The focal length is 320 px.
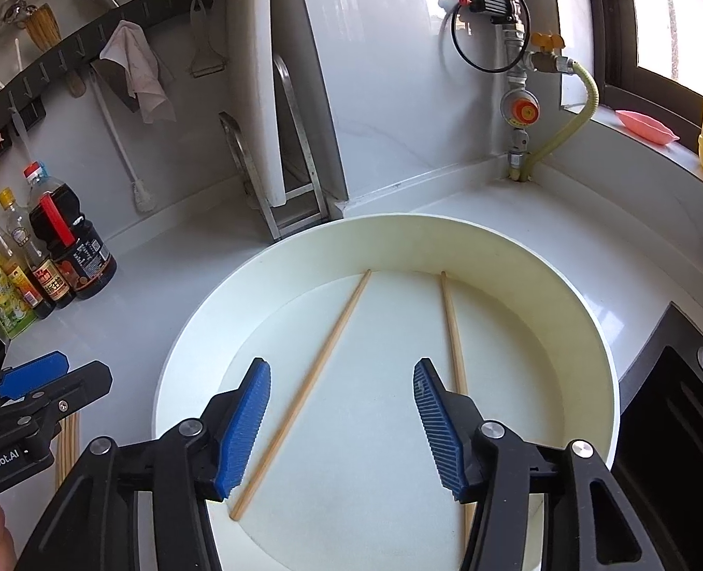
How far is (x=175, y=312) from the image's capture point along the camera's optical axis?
0.35 meters

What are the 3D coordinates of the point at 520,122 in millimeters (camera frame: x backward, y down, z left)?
(-339, -217, -225)

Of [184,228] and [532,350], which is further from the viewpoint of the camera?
[184,228]

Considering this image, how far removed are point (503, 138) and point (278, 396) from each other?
47.5 centimetres

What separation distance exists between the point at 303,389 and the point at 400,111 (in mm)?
318

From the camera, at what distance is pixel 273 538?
0.14m

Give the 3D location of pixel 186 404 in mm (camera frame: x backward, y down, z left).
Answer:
(-191, 84, 116)

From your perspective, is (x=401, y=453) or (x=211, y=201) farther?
(x=211, y=201)

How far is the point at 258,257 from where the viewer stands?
25.4 centimetres

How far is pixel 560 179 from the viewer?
38.1 cm

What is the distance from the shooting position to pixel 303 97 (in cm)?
31.4

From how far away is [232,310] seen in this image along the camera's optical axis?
0.25m

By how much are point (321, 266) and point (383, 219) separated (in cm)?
7.0

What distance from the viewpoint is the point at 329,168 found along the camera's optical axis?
364mm

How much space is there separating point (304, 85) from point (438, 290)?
26.1cm

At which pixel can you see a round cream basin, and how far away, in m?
(593, 333), 0.153 m

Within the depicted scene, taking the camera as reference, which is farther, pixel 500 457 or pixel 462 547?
pixel 462 547

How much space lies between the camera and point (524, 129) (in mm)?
381

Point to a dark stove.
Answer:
(691, 432)
